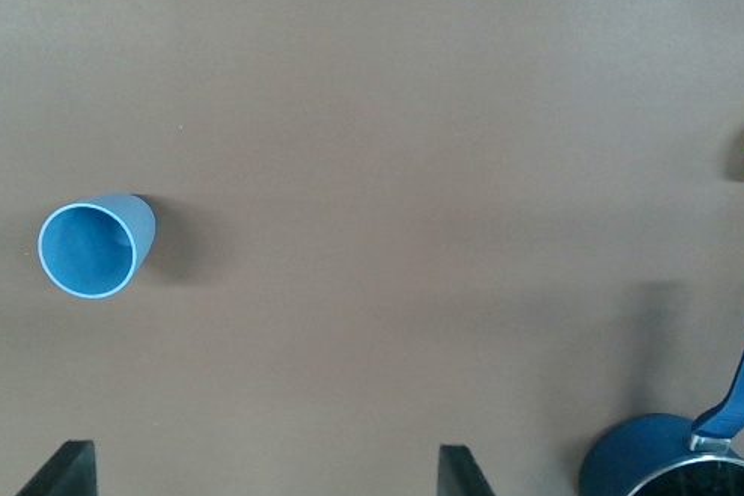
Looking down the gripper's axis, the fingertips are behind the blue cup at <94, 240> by 37.9 cm.
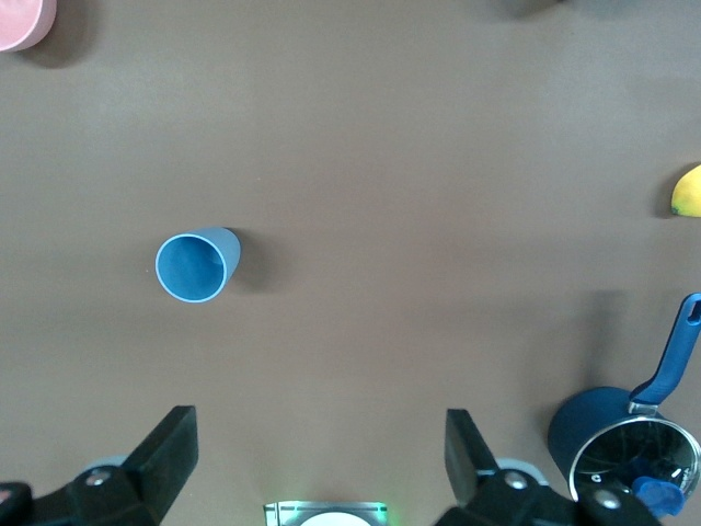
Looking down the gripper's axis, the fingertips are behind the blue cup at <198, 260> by 38.7 cm.
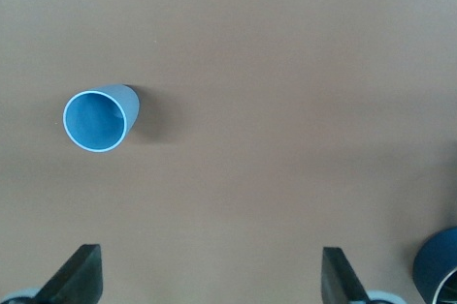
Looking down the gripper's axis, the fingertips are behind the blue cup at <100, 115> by 37.8 cm.
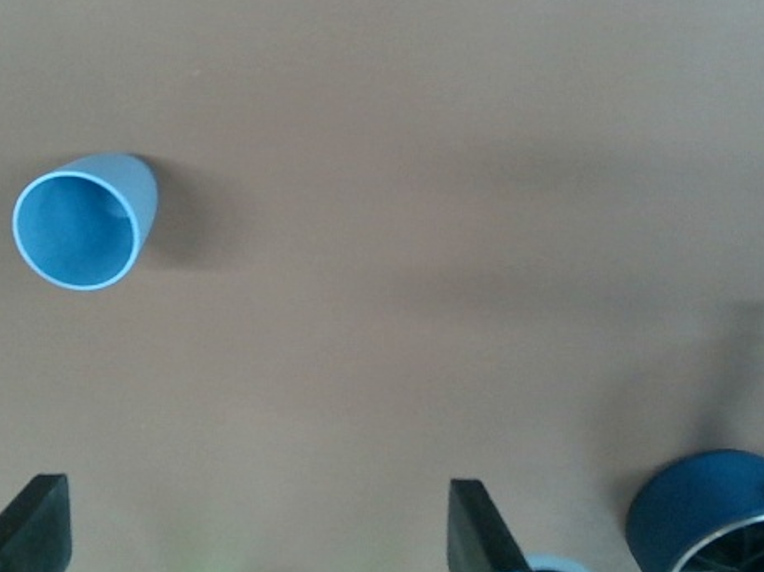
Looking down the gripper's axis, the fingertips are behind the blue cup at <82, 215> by 32.0 cm.
